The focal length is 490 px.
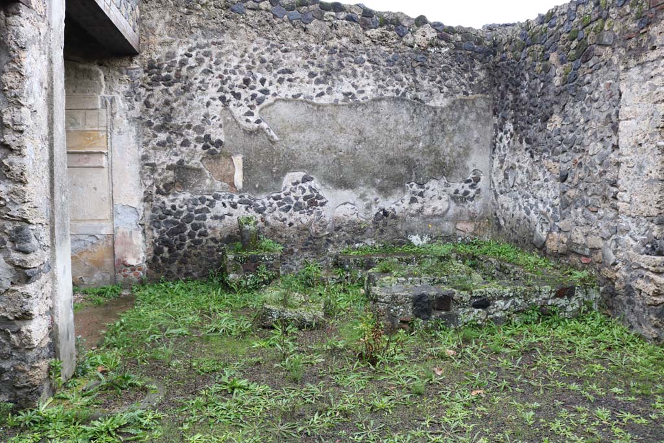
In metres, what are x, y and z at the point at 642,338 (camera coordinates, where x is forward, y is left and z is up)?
(4.39, -2.76, -1.04)

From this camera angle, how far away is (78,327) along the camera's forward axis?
485 centimetres

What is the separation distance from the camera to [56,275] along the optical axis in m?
3.29

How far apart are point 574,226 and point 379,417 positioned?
11.1 feet

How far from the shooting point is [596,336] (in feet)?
14.7

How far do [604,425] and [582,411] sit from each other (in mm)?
179

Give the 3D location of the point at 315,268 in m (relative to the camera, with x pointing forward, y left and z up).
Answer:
(6.62, 0.22, -0.63)

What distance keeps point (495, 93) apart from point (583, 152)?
2.23 meters

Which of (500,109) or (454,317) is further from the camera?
(500,109)

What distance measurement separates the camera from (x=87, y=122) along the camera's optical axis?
5.99 m

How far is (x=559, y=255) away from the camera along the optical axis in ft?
18.5

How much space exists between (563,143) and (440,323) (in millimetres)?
2585

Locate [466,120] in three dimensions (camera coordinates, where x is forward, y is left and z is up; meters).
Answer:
(7.15, -1.95, 1.46)

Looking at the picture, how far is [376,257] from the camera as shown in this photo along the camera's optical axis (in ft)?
21.3

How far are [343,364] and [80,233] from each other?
3.96 metres

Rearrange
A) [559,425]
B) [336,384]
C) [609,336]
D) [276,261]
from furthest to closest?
1. [276,261]
2. [609,336]
3. [336,384]
4. [559,425]

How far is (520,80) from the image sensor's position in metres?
6.46

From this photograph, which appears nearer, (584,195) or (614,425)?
(614,425)

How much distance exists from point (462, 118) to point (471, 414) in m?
4.87

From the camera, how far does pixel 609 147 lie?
4.79m

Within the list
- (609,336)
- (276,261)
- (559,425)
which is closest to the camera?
(559,425)

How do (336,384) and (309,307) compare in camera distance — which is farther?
(309,307)

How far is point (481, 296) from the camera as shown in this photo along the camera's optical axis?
15.6ft
